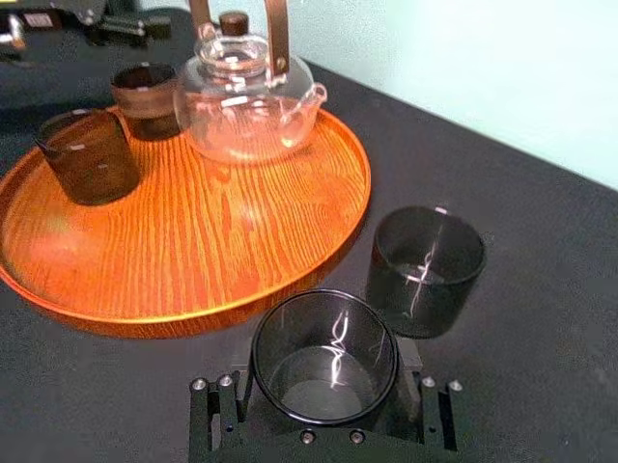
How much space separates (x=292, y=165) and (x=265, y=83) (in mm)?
80

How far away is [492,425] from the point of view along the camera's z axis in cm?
20.5

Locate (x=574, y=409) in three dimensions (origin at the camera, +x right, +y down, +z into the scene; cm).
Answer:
(14.7, 9.6, 21.0)

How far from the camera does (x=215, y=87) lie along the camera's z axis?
13.16 inches

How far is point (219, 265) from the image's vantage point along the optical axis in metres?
0.282

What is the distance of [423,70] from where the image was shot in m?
0.448

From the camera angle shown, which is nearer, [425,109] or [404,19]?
[404,19]

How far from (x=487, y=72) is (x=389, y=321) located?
30.4 centimetres

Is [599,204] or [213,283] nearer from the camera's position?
[213,283]

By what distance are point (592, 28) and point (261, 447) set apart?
397 millimetres

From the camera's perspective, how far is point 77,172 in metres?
0.307

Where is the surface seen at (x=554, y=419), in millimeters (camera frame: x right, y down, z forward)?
(134, 100, 207)

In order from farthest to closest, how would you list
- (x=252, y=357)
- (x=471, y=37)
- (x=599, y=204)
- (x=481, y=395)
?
(x=471, y=37)
(x=599, y=204)
(x=481, y=395)
(x=252, y=357)

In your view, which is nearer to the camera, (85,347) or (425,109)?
(85,347)

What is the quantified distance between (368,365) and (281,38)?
25.5cm

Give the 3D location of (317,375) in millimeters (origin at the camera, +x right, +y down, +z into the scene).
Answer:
(3, 74, 203)

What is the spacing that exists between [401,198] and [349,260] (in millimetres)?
90

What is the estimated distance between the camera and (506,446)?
0.198 meters

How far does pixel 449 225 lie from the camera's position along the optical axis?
0.806 ft

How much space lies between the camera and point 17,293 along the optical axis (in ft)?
0.887

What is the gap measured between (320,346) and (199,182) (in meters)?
0.214

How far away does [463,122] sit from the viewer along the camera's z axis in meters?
0.440

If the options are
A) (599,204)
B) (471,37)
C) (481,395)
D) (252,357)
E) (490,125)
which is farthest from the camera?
(490,125)
